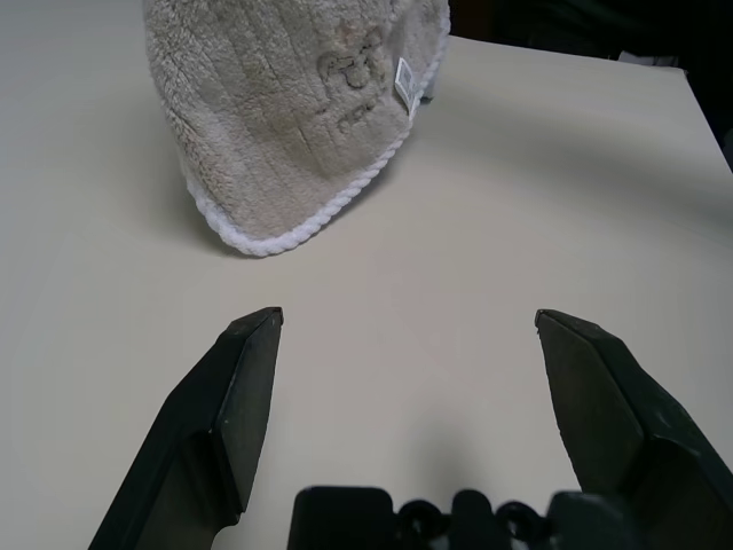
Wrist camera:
> Tell me the distance from the camera to pixel [477, 203].
About 31.4cm.
> Tell me the distance from the camera to pixel [118, 473].
About 15.2cm.
> Tell me the distance from the camera to pixel [95, 347].
About 19.3cm.
> Tell me the distance from the camera to pixel [367, 445].
About 16.9cm.
> Tell me the distance from the camera to pixel [477, 486].
About 16.0cm.
